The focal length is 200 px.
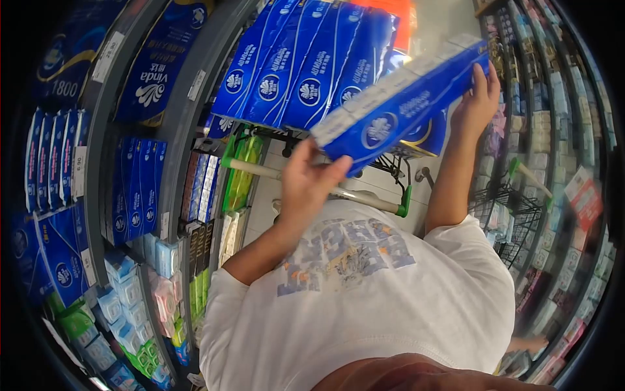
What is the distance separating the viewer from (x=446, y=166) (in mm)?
285

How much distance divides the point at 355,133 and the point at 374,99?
0.165ft

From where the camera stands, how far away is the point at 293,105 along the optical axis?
0.322 m

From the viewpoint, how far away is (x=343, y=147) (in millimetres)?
226

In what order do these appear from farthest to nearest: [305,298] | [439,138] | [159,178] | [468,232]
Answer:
1. [159,178]
2. [439,138]
3. [468,232]
4. [305,298]

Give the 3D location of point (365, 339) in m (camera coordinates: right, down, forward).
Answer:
(0.047, 0.139, 0.156)

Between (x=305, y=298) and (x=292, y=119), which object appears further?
(x=292, y=119)

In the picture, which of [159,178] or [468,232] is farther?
[159,178]

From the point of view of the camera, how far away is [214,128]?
2.254 feet

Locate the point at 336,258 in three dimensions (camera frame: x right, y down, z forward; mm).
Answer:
(27, 87, 280)

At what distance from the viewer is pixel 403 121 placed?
22.5 cm

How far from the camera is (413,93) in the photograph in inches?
7.74

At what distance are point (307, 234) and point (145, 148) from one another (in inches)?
20.48

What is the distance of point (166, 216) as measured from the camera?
1.697ft

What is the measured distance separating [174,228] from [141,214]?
0.141 metres

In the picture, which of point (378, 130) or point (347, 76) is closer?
point (378, 130)

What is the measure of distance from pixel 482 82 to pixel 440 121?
183 mm

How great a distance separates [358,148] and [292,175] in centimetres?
8.8

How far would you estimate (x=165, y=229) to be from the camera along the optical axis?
528 mm

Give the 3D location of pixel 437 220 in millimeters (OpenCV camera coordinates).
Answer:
(224, 43, 326)

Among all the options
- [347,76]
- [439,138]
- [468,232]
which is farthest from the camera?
[439,138]

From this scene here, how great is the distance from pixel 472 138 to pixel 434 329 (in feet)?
0.840

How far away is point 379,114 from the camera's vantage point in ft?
0.681
